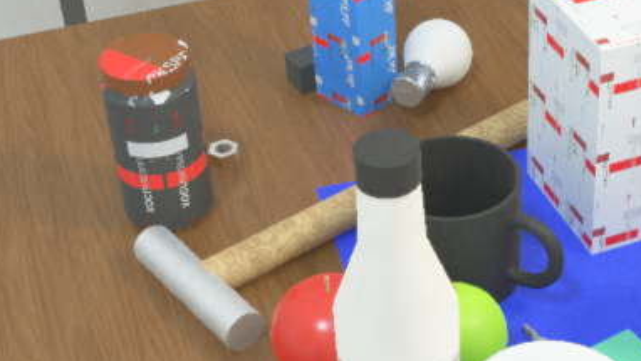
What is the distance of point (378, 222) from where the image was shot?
63.9cm

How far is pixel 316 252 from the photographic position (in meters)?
0.940

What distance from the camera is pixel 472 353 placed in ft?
2.618

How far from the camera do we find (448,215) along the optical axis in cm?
93.9

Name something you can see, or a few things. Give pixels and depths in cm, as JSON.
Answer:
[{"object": "jar", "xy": [156, 130], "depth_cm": 91.3}, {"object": "block", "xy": [301, 69], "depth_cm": 107.7}, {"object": "nut", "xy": [224, 153], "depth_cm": 102.0}]

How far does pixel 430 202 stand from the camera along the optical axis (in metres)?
0.930

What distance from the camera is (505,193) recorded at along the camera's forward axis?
90.1cm

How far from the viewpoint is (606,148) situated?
868 mm

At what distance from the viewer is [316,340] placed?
0.796 meters
